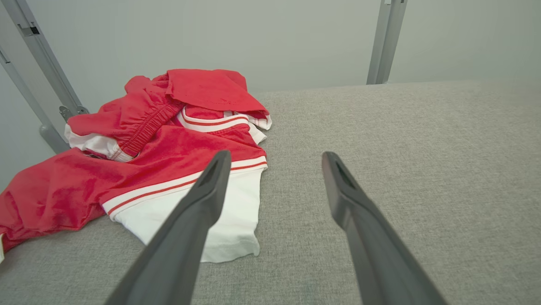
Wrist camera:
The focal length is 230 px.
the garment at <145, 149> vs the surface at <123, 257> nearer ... The surface at <123, 257>.
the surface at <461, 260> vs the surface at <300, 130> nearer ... The surface at <461, 260>.
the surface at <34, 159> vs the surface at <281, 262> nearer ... The surface at <281, 262>.
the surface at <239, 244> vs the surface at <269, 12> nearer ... The surface at <239, 244>.
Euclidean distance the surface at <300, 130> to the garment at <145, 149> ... 7.5 inches.
